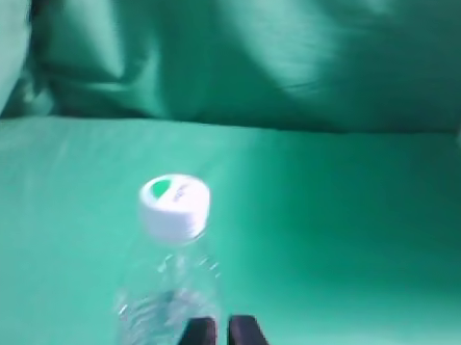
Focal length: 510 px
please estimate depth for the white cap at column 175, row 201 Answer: 214 mm.
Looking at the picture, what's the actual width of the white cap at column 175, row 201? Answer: 29 mm.
